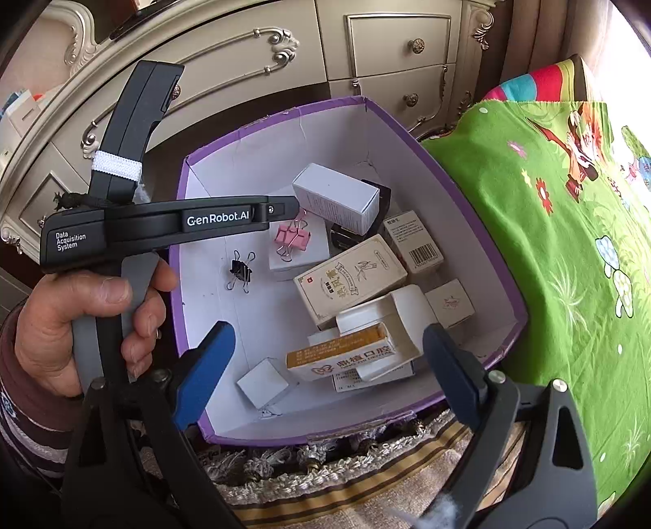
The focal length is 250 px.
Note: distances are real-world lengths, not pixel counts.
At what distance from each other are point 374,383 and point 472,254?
0.140 metres

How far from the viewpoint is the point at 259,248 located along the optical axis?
1.013 feet

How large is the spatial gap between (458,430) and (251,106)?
0.448 metres

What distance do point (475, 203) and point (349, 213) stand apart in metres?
0.117

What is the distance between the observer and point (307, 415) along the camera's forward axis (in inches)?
7.39

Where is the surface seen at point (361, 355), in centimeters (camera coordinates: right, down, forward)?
(2.3, 7.2, 16.6)

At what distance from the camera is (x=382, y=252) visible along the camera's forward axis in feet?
0.772

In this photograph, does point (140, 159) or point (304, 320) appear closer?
point (140, 159)

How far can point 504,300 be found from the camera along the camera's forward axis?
0.153 metres

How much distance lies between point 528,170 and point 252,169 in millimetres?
322

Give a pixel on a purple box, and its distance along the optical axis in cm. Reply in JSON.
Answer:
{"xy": [228, 438], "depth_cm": 12.4}

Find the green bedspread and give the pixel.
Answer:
[549, 252]

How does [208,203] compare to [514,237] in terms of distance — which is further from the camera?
[514,237]

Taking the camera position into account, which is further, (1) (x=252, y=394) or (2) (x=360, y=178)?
(2) (x=360, y=178)

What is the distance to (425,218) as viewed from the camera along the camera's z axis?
257 millimetres

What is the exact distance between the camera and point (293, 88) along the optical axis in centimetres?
31.7

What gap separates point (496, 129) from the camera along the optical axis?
0.182 m

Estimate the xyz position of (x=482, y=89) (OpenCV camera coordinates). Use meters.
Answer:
(0.339, -0.362, 0.389)

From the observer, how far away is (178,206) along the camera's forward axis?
90 millimetres
